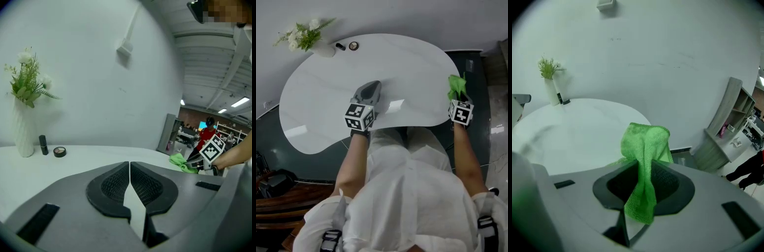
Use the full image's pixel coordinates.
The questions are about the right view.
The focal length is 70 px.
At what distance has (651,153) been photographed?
11.2 centimetres

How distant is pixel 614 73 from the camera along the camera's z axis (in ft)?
1.217

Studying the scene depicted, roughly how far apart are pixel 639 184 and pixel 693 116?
703 millimetres

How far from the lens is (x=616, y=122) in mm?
212

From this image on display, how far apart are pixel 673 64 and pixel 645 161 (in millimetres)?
513

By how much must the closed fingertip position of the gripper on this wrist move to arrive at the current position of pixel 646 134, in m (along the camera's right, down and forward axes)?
(0.011, -0.037, 0.023)

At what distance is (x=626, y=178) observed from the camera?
0.259 ft

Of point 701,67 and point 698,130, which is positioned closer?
point 701,67

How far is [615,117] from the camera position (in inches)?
9.11

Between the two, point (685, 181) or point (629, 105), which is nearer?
point (685, 181)

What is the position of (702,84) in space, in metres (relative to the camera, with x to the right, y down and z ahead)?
(0.471, -0.307, 0.387)

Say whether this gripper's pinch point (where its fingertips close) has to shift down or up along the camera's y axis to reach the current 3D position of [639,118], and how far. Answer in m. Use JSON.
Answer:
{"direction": "up", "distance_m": 0.073}

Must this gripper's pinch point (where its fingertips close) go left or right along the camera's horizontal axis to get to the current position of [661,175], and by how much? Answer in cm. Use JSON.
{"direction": "right", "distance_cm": 2.3}

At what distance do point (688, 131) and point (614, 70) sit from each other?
2.727 feet

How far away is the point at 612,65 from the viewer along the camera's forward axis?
0.341m

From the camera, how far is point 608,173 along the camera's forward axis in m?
0.065

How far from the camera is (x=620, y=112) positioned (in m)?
0.261

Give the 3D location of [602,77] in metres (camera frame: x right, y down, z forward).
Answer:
(-0.218, -0.283, 0.381)

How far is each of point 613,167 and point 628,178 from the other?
0.024 metres

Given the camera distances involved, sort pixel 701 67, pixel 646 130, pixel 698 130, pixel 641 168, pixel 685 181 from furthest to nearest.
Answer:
pixel 698 130
pixel 701 67
pixel 646 130
pixel 641 168
pixel 685 181

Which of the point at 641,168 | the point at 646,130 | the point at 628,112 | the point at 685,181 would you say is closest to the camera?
the point at 685,181

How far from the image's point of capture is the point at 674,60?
0.317 metres

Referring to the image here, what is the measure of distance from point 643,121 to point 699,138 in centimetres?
95.0

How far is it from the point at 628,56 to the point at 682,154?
1.182 metres

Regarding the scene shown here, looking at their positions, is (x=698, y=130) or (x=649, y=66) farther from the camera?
(x=698, y=130)

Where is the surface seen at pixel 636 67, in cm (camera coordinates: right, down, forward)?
(-1.4, -32.8, 35.3)

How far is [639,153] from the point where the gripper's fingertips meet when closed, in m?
0.010
